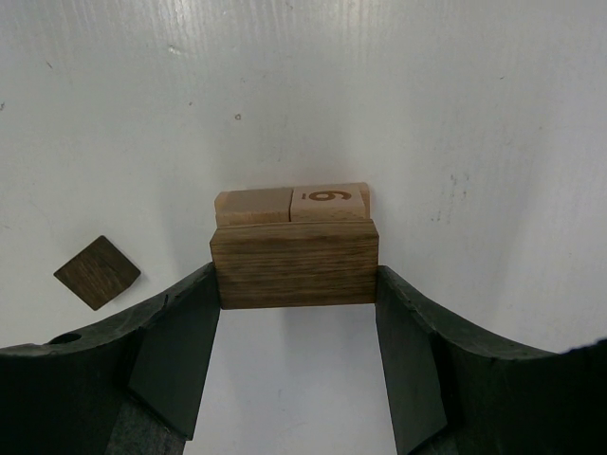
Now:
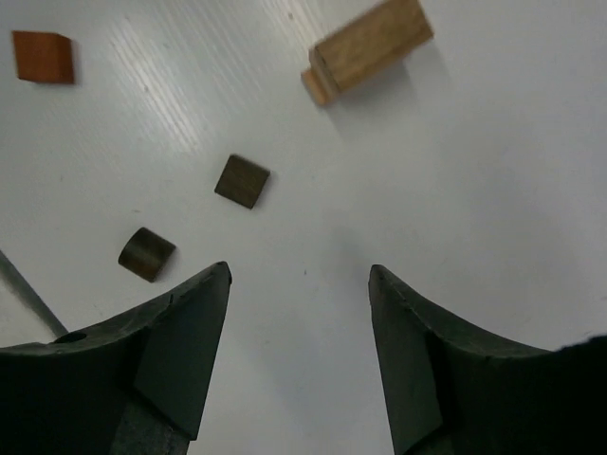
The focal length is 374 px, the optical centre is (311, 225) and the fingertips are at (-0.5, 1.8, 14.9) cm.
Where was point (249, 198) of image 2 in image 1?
[97, 300]
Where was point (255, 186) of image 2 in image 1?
[108, 291]
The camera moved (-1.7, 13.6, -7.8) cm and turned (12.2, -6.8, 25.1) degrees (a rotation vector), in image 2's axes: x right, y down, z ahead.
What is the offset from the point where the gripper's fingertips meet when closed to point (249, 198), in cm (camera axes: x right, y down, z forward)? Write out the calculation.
In image 1: (97, 300)
Lens distortion: small
Corrected for the turn = (97, 300) rotated by (-12.2, 6.8, -25.1) degrees = (205, 459)
Parallax in y = 459 - 198 = 261 px
Pixels from centre = 459 - 225 = 234 px
Depth = (focal length · move down - pixels from centre · move ahead) / parallax = (374 · 13.6 - 234 · (-7.8)) / 261 = (5086.4 - (-1825.2)) / 261 = 6911.6 / 261 = 26.5 cm
Right of the camera = (x - centre x) · depth / focal length = (249 - 311) · 26.5 / 374 = -4.4 cm
Down from the camera = (y - centre y) · depth / focal length = (198 - 225) · 26.5 / 374 = -1.9 cm
From the fingertips = (right, down, depth) - fingertips = (-4.4, -1.9, 26.5) - (-0.5, 1.8, 14.9) = (-3.9, -3.7, 11.6) cm
Between the fingers? no
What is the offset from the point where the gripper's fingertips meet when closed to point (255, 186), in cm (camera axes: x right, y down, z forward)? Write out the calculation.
In image 1: (108, 291)
Lens distortion: small
Corrected for the turn = (108, 291) rotated by (-12.2, 6.8, -25.1) degrees = (212, 445)
Parallax in y = 445 - 186 = 259 px
Pixels from centre = 445 - 225 = 220 px
Depth = (focal length · move down - pixels from centre · move ahead) / parallax = (374 · 13.6 - 220 · (-7.8)) / 259 = (5086.4 - (-1716)) / 259 = 6802.4 / 259 = 26.3 cm
Right of the camera = (x - centre x) · depth / focal length = (255 - 311) · 26.3 / 374 = -3.9 cm
Down from the camera = (y - centre y) · depth / focal length = (186 - 225) · 26.3 / 374 = -2.7 cm
From the fingertips = (right, down, depth) - fingertips = (-3.9, -2.7, 26.3) - (-0.5, 1.8, 14.9) = (-3.4, -4.5, 11.4) cm
Between the fingers? no
